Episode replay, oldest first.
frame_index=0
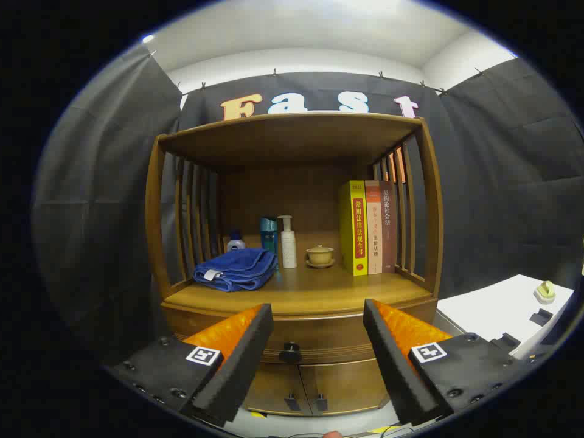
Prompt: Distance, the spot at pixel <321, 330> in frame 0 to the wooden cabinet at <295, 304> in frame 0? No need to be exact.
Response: 8 centimeters.

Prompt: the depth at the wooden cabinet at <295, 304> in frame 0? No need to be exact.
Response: 34 centimeters.

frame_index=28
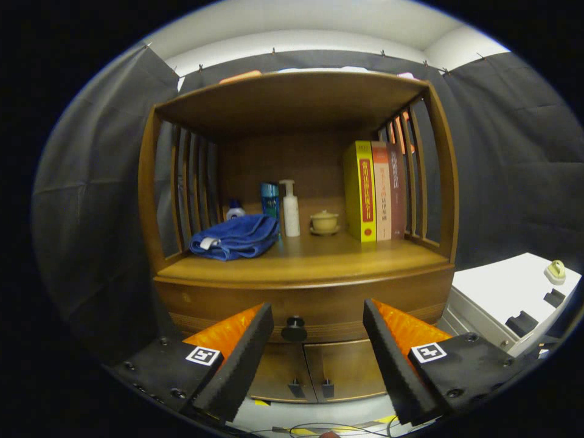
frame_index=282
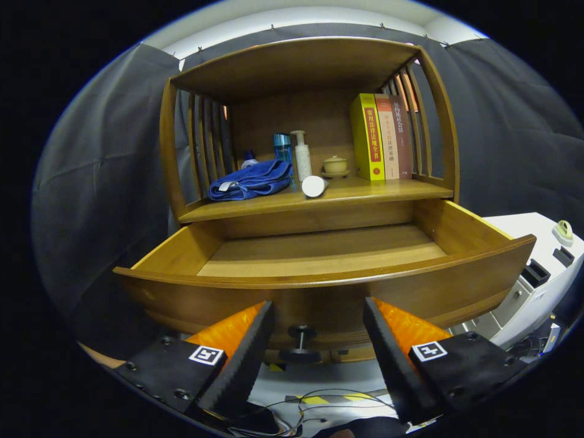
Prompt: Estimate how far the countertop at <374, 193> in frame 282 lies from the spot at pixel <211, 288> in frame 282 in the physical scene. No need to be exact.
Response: 28 centimeters.

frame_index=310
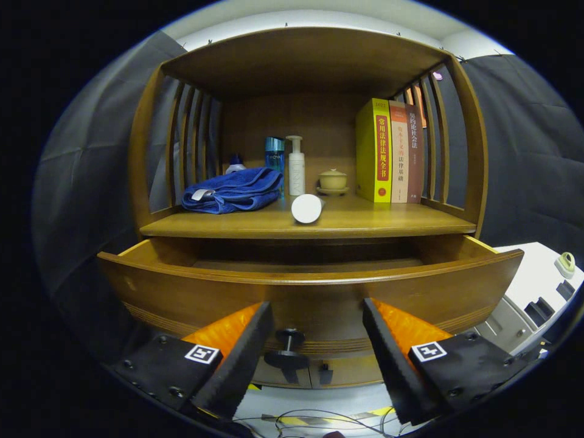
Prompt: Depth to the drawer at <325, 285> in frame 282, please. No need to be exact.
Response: 14 centimeters.

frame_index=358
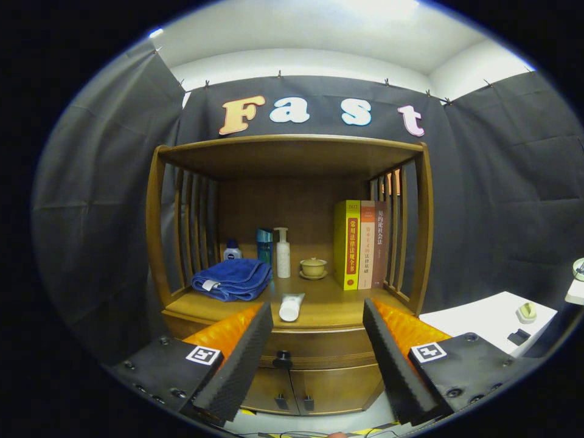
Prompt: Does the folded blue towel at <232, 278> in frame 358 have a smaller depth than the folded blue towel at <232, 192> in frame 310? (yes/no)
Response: No.

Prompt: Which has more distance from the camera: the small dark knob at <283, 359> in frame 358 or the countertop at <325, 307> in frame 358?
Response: The countertop.

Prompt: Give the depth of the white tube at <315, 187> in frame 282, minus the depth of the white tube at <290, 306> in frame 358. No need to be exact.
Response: -7 centimeters.

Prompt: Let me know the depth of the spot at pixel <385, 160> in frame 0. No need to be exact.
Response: 57 centimeters.

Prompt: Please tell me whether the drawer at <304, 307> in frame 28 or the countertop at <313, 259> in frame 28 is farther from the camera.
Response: The countertop.

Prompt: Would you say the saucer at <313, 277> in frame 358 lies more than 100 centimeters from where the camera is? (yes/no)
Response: No.

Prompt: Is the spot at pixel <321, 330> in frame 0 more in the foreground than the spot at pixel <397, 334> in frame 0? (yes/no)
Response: No.

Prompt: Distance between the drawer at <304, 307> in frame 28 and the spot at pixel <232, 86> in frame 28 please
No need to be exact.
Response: 50 centimeters.

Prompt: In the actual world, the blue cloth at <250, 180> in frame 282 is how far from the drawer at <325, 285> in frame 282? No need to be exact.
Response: 34 centimeters.

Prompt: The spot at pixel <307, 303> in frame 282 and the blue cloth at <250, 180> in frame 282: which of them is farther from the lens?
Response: The blue cloth at <250, 180> in frame 282.

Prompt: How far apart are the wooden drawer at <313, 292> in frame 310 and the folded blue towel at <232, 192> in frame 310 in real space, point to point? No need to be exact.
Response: 25 centimeters.

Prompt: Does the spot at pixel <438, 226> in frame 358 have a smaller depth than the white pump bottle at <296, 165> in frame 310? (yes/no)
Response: No.

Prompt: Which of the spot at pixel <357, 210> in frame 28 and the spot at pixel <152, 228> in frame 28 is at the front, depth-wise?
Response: The spot at pixel <152, 228> in frame 28.

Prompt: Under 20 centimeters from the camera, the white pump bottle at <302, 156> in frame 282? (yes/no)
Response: No.

